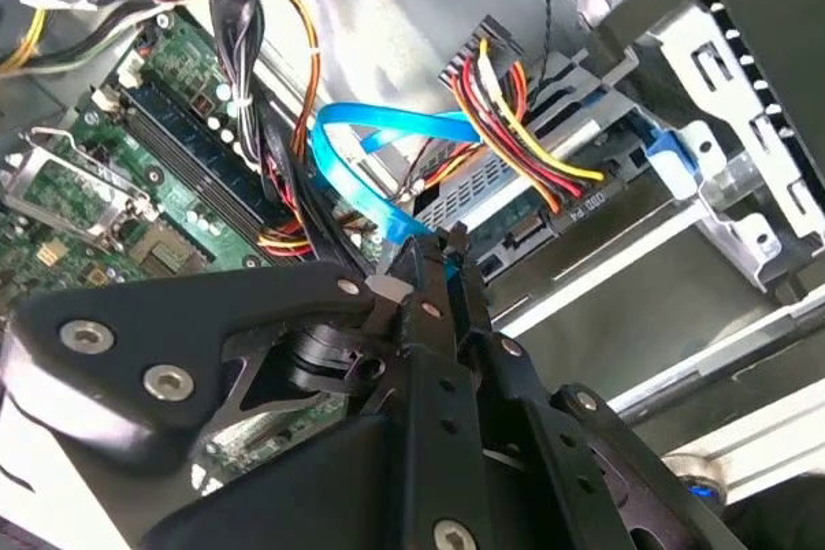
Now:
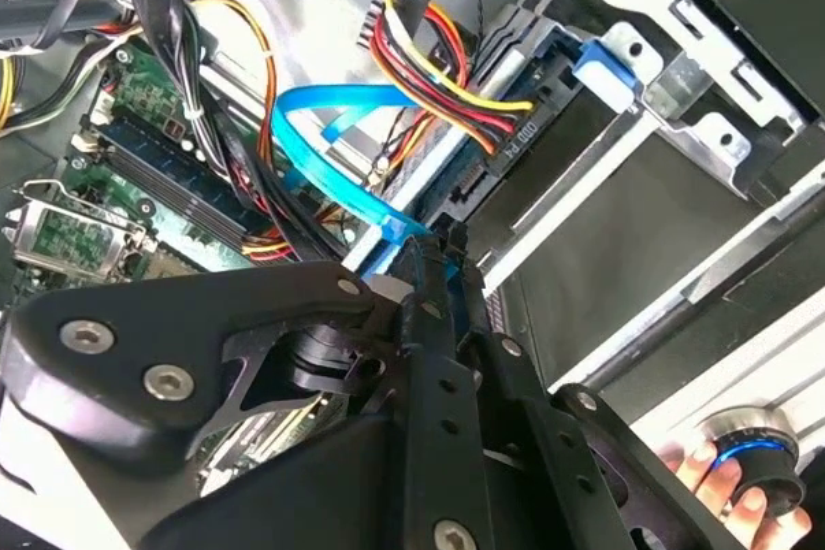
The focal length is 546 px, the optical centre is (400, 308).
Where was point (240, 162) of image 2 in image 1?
[275, 155]
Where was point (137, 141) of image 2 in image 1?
[163, 110]
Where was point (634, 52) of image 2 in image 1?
[703, 149]
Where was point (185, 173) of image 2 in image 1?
[206, 150]
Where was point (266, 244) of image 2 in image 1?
[284, 240]
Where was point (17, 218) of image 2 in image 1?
[16, 163]
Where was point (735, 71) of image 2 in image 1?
[790, 186]
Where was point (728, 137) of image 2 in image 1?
[764, 237]
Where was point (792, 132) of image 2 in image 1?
[822, 245]
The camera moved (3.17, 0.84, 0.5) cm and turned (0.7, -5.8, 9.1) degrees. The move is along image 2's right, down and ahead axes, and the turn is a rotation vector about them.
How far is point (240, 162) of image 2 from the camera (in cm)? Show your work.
In image 1: (275, 155)
Lens distortion: small
Without the rotation = (275, 155) rotated by (-0.7, 5.8, -9.1) degrees = (311, 182)
Disparity in x = 311 - 240 = 71 px
Pixels from centre = 311 - 400 = -89 px
Depth = (focal length · move right - pixels from centre · move ahead) / disparity = (546 · 3.17 - (-89) · 0.5) / 71 = (1730.82 - (-44.5)) / 71 = 1775.32 / 71 = 25.0 cm
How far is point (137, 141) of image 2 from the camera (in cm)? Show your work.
In image 1: (163, 110)
Lens distortion: small
Without the rotation = (163, 110) rotated by (-0.7, 5.8, -9.1) degrees = (201, 159)
Disparity in x = 201 - 137 = 64 px
Pixels from centre = 201 - 400 = -199 px
Depth = (focal length · move right - pixels from centre · move ahead) / disparity = (546 · 3.17 - (-199) · 0.5) / 64 = (1730.82 - (-99.5)) / 64 = 1830.32 / 64 = 28.6 cm
